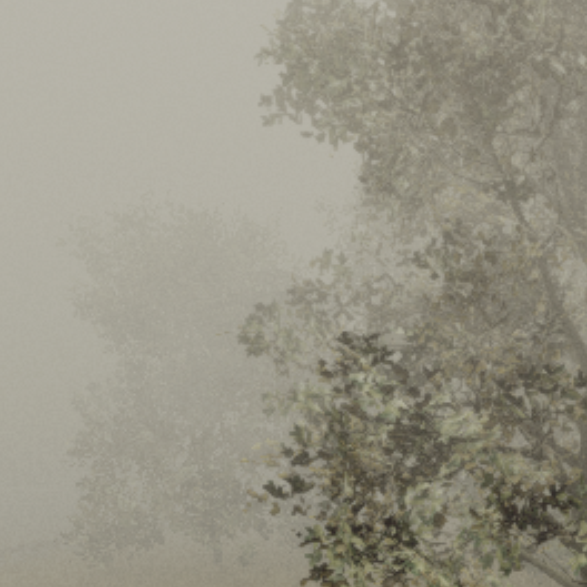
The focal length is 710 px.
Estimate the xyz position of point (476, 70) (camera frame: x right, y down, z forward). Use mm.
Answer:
(2191, -2481, 8714)

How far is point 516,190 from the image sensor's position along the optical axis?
9.41 m

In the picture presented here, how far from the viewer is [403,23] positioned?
8.48 meters

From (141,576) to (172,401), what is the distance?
848cm

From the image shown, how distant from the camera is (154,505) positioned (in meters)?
31.9

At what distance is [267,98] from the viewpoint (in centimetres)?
1305

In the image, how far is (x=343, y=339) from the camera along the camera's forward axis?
7.73 m

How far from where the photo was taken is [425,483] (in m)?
9.18

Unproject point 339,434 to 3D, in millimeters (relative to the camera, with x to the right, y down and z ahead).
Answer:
(563, 1696, 8255)

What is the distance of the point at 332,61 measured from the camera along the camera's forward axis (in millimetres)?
10503

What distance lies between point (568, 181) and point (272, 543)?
112 ft

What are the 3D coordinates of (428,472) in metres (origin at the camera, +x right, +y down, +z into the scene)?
(1.83, 2.42, 9.16)

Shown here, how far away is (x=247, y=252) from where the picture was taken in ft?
109
